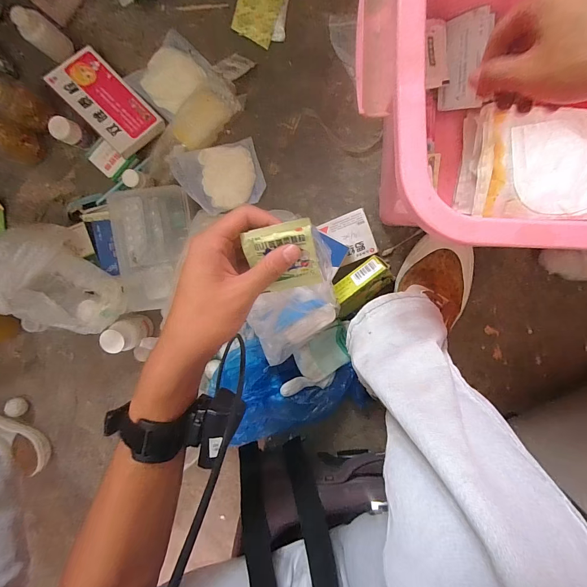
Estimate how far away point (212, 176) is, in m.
0.464
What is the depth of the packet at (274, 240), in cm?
27.6
